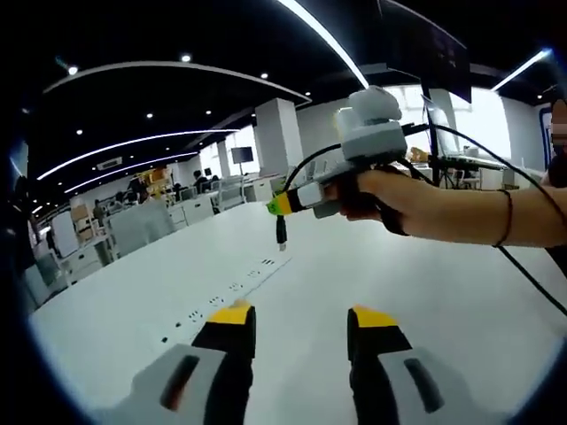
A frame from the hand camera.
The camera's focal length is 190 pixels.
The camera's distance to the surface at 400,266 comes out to 10.0 inches.
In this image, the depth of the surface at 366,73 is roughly 110.9 inches.
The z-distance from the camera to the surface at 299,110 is 191.3 inches.
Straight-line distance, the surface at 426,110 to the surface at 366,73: 142.1 inches.
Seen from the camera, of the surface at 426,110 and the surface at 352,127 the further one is the surface at 426,110.
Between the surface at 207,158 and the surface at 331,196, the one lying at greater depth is the surface at 207,158.
